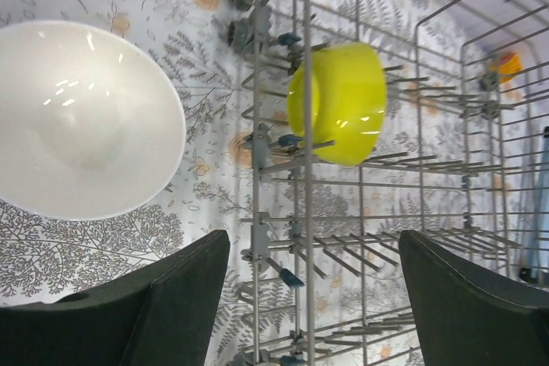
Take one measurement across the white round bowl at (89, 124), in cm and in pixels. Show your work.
True size ≈ 11.9 cm
Opposite edges: (87, 26), (87, 219)
Apparent size = 219 − 26 = 193 px
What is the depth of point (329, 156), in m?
0.28
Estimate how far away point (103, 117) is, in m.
0.25
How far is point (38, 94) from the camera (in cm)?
21.8
